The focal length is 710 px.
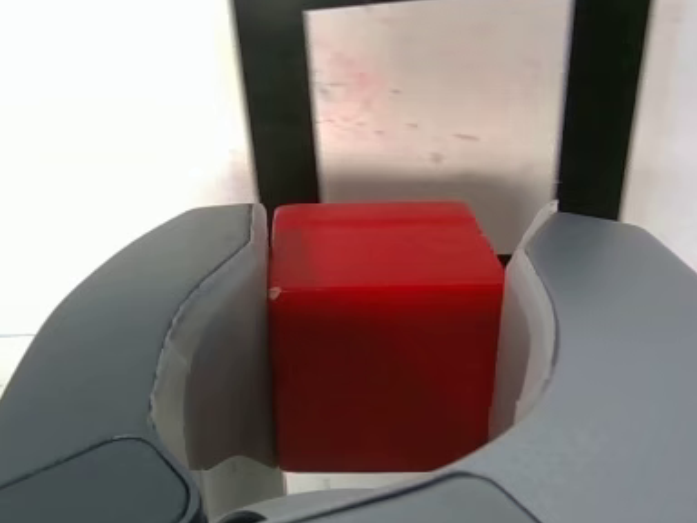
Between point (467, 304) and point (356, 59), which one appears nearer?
point (467, 304)

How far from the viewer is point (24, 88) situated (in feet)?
0.590

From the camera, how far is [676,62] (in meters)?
0.179

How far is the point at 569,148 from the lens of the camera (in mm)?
189

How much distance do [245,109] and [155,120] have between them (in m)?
0.025

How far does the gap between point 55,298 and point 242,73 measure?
0.310ft

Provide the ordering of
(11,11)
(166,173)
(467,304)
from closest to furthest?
(467,304) → (11,11) → (166,173)

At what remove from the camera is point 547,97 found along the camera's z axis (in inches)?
7.19

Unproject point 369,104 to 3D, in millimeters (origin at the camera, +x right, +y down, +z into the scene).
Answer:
(5, -40, 183)

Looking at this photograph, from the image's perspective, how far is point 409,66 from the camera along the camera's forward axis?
0.179m

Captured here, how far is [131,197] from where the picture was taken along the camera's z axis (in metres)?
0.196

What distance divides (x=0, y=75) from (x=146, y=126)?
0.040 metres

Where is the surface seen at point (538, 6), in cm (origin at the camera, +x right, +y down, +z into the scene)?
(4.4, -5.9, 17.2)

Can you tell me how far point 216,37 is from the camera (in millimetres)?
174

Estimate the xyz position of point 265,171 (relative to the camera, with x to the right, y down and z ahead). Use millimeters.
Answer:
(-23, -24, 192)

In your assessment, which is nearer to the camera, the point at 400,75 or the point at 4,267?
the point at 400,75

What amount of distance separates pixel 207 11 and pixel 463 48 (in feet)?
0.206

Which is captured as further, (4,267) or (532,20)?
(4,267)

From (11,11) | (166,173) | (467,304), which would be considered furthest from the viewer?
(166,173)

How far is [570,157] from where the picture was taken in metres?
0.191

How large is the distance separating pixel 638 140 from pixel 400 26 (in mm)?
68

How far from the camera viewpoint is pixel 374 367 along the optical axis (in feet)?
0.400

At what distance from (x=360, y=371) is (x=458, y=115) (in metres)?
0.088
